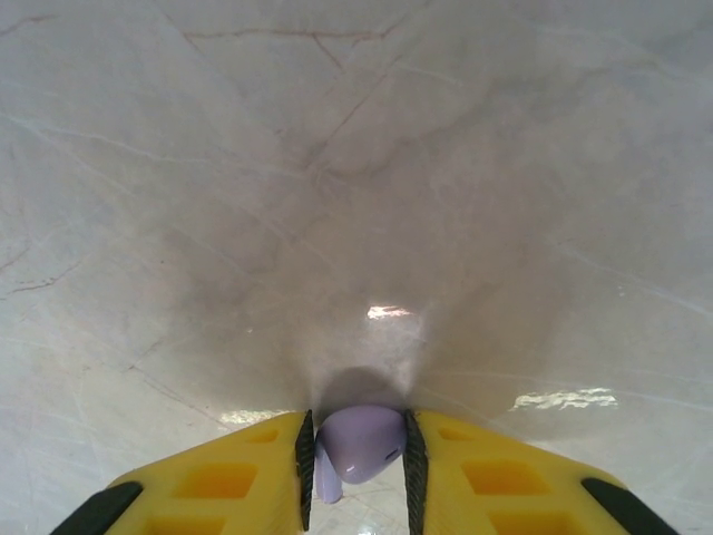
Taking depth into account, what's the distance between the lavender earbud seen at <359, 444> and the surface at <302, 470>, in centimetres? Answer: roughly 1.3 cm
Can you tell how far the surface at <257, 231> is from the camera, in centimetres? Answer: roughly 7.3 cm
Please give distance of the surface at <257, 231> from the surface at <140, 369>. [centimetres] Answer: roughly 4.6 cm
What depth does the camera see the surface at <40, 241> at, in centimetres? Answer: roughly 7.9 cm
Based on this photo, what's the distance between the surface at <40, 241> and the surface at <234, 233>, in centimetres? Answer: roughly 3.8 cm
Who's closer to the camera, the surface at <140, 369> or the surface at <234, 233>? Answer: the surface at <234, 233>
